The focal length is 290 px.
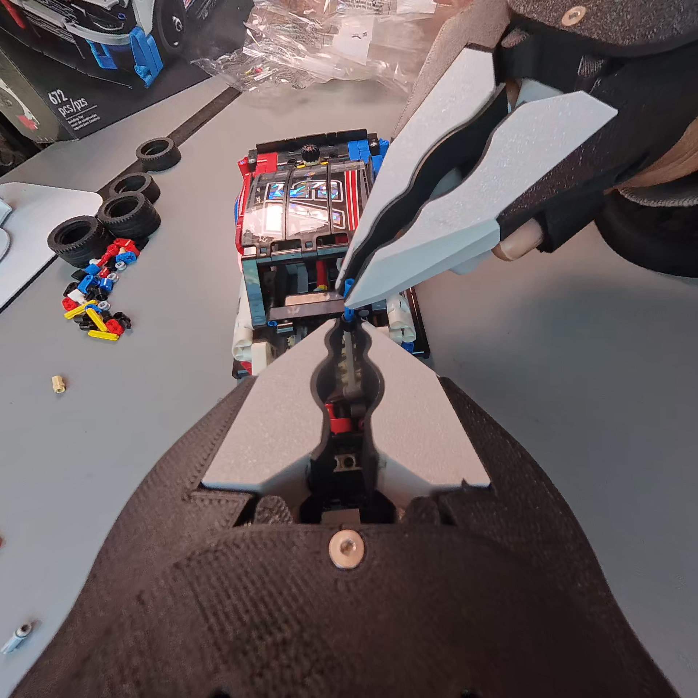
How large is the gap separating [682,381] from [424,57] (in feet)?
1.389

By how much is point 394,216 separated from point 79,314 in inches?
9.78

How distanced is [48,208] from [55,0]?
0.713 feet

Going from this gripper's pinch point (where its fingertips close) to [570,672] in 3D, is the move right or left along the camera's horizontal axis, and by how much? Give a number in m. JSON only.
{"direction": "right", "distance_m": 0.029}

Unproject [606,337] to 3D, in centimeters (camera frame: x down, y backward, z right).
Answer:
(-0.7, -18.5, 16.3)

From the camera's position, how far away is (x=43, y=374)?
0.682 ft

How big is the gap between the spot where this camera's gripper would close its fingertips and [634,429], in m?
0.165

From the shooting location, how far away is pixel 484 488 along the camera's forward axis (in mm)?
64

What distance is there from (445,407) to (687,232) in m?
0.244

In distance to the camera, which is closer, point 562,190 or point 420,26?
point 562,190

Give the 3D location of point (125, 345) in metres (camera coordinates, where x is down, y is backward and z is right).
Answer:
(-0.003, -0.215, -0.164)

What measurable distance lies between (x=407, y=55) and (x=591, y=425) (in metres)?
0.441

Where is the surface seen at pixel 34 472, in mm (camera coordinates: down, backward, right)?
(74, -175, -188)

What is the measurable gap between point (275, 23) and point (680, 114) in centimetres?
45.7

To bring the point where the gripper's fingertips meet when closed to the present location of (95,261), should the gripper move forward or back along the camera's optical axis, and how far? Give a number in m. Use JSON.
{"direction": "forward", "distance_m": 0.097}

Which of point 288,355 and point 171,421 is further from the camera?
point 171,421

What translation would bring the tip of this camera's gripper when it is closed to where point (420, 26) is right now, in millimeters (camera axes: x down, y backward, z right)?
(-364, -191, 84)

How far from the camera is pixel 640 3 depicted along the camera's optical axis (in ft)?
0.268

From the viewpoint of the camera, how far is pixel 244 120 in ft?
1.188

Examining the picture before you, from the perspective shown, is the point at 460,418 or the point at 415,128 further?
the point at 415,128

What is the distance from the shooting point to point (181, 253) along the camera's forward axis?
0.842 ft

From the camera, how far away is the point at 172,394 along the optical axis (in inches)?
7.57

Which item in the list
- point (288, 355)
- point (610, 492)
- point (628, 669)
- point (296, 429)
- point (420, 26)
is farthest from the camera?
point (420, 26)

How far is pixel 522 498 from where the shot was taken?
0.062 metres

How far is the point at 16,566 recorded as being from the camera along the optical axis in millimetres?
152

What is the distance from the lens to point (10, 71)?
31.5cm

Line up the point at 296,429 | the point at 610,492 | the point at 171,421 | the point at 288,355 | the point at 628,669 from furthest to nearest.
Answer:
the point at 171,421 → the point at 610,492 → the point at 288,355 → the point at 296,429 → the point at 628,669
